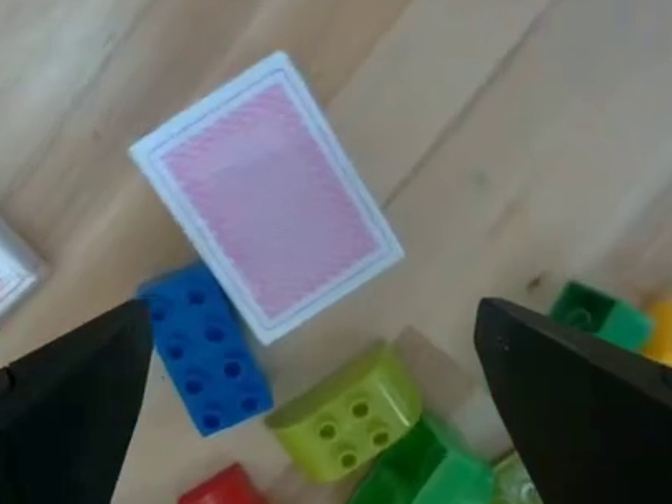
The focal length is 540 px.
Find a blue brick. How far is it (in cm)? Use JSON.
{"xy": [213, 370], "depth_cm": 20.7}
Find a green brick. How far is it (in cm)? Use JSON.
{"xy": [586, 309], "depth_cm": 22.3}
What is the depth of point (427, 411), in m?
0.239
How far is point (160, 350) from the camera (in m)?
0.204
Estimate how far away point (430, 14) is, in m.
0.212
